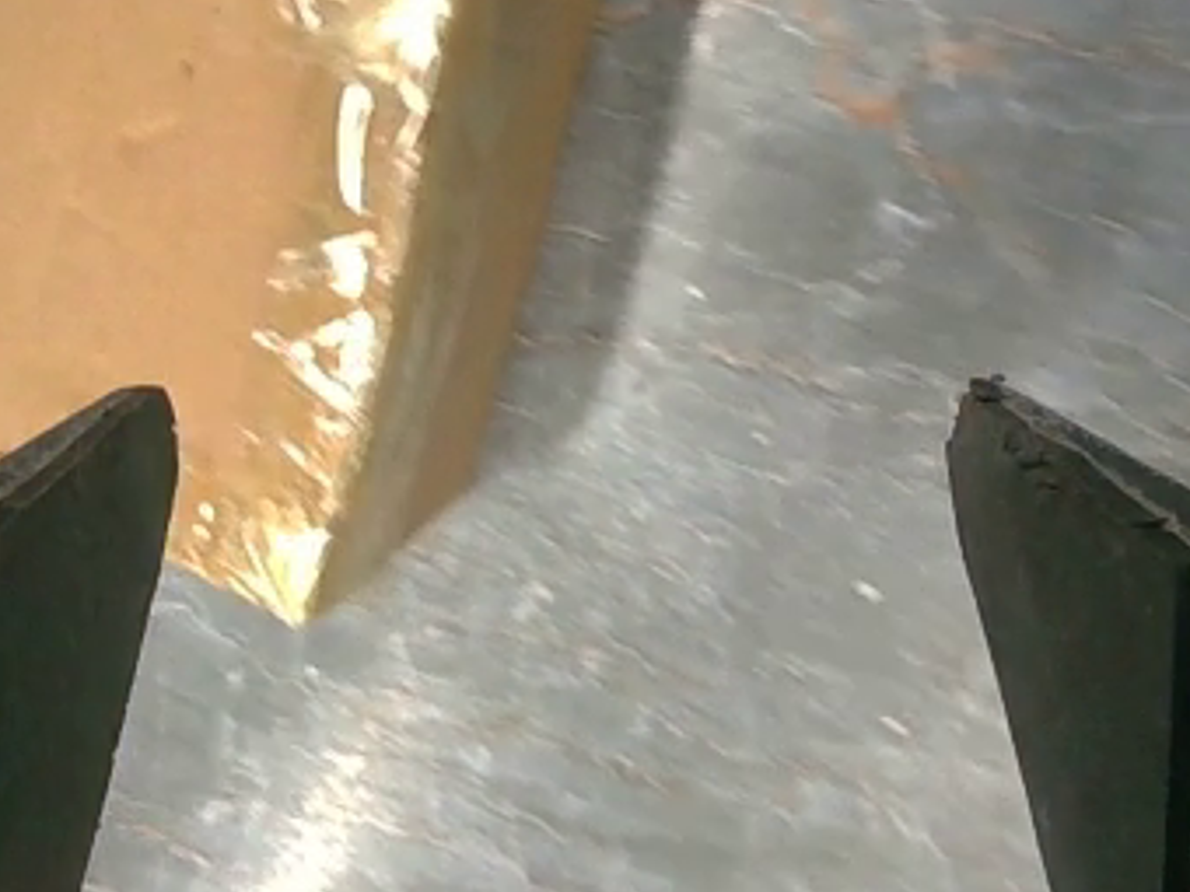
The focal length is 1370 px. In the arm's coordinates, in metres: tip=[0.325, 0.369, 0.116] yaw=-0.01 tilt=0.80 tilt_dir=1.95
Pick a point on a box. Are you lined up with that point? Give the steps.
Box: at (222, 89)
Going straight down, the gripper lands at: (764, 277)
Offset right in the picture ≈ -0.067 m
Offset up in the picture ≈ 0.034 m
Picture right, in the arm's axes = (cos(yaw), sin(yaw)) = (cos(-0.01), sin(-0.01)) = (1.000, -0.010)
Picture up, in the arm's axes = (-sin(yaw), cos(yaw)) = (0.010, 1.000)
Move = offset right × picture right + offset up × picture up = -0.067 × (1.000, -0.010) + 0.034 × (0.010, 1.000) = (-0.067, 0.035) m
New position = tip + move = (0.325, 0.369) + (-0.067, 0.035) = (0.258, 0.404) m
Length of the move = √((-0.067)² + 0.035²) = 0.076 m
Lined up (within 0.02 m)? 0.076 ≥ 0.02, so no
